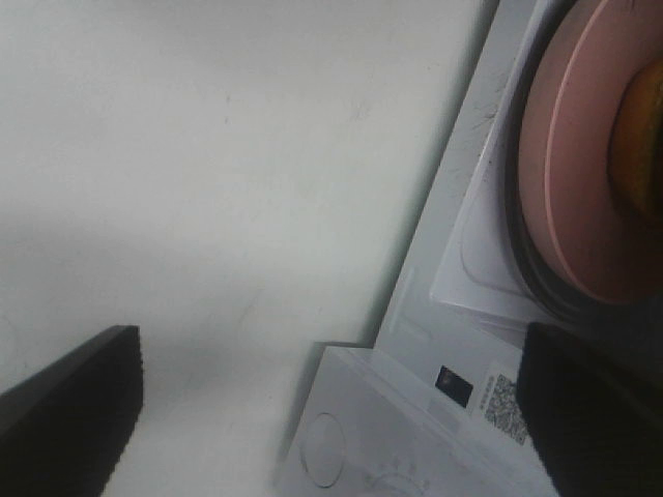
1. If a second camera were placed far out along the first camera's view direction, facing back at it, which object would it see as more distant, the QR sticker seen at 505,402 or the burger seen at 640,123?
The QR sticker
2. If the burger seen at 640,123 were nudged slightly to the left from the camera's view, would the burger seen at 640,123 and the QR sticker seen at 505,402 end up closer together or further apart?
Closer together
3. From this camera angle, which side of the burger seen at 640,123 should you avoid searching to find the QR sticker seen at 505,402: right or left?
Right
